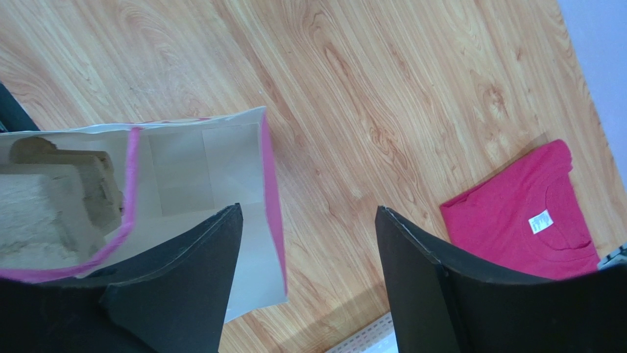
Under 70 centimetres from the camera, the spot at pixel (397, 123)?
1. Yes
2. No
1
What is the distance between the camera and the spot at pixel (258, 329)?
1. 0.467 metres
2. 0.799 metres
1
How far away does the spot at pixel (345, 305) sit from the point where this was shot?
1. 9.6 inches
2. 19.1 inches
2
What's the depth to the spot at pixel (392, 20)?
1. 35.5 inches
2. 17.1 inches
2
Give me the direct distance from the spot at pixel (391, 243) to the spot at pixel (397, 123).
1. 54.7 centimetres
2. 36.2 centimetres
2
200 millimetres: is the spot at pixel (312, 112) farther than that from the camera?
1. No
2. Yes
2
